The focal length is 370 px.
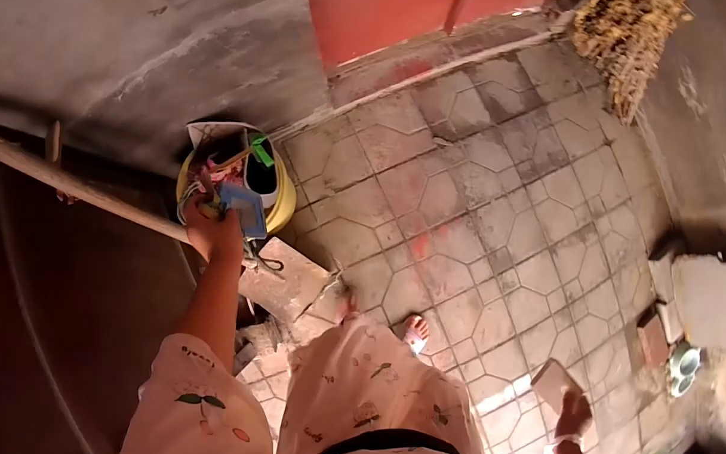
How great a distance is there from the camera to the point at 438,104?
120.3 cm

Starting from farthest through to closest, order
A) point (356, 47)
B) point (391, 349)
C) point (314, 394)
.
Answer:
1. point (356, 47)
2. point (391, 349)
3. point (314, 394)

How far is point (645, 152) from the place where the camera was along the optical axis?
1.183m

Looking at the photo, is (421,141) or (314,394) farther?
(421,141)

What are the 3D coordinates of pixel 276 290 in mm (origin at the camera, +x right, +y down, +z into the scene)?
(-271, 198, 1117)

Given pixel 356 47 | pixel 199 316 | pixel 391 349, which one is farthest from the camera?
pixel 356 47

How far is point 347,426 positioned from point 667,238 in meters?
1.473

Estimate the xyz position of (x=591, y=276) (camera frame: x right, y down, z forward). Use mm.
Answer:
(892, 185, 1214)

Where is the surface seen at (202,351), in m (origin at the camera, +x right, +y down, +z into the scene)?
(-0.164, 0.129, 0.336)

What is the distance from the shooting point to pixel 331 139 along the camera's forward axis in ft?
3.958

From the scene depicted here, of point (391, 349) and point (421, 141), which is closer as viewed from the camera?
point (391, 349)

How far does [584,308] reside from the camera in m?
1.208

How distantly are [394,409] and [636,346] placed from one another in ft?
4.217

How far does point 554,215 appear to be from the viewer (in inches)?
48.21

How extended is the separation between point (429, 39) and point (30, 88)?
1.174 metres

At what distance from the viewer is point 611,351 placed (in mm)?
1207

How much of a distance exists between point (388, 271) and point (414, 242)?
0.416 ft

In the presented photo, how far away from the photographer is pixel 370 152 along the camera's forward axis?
3.956ft

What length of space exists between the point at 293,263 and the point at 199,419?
861 mm

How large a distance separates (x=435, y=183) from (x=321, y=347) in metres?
0.728

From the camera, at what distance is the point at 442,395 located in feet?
2.108

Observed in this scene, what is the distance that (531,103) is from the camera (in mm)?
1222

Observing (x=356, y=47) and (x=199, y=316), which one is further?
(x=356, y=47)
